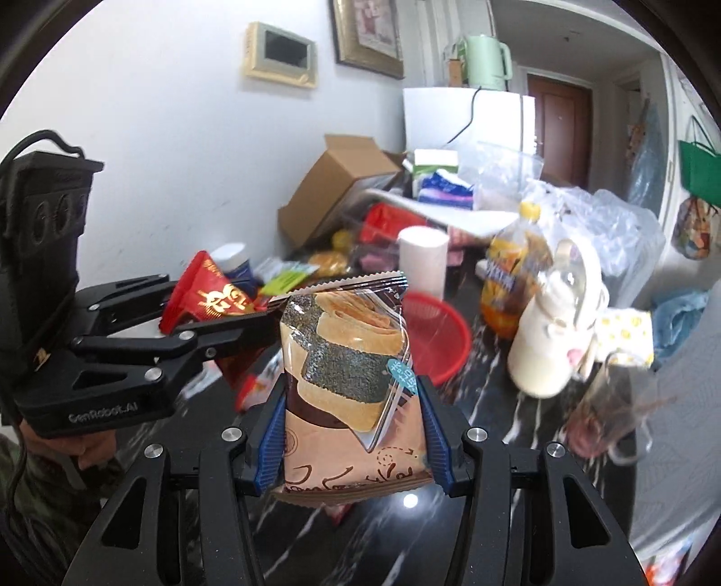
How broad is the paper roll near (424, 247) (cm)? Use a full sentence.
Measured across, the paper roll near (424, 247) comes to 7.0cm.
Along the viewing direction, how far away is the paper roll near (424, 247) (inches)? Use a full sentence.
The distance between the lens and the paper roll near (424, 247) is 14.5in.
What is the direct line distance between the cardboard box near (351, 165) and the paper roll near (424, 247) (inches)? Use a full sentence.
The Euclidean distance from the cardboard box near (351, 165) to the paper roll near (424, 247) measures 10.1in.
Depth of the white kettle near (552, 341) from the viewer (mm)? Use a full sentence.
The estimated depth of the white kettle near (552, 341) from the camera is 236mm.
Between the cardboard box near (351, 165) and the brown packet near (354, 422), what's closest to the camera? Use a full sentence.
Between the cardboard box near (351, 165) and the brown packet near (354, 422), the one closer to the camera is the brown packet.
